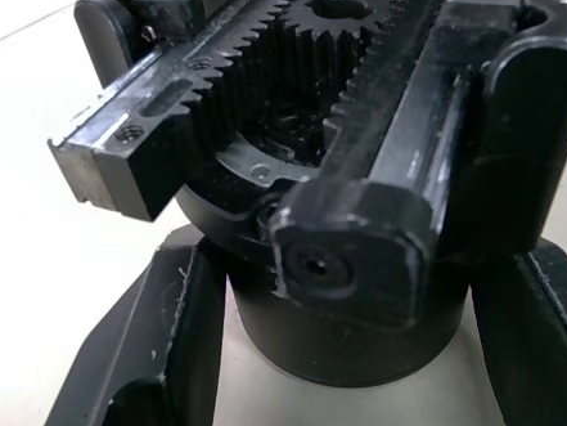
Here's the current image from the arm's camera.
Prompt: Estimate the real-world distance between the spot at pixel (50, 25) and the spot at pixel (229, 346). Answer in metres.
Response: Around 0.222 m.

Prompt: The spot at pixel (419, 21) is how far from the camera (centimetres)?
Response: Around 6.4 cm.

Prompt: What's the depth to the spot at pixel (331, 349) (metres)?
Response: Around 0.080 m.

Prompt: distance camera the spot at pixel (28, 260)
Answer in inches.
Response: Around 5.1 in.

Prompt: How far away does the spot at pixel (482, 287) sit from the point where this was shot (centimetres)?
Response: Around 8.0 cm.

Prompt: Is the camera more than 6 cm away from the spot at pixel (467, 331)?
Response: Yes.

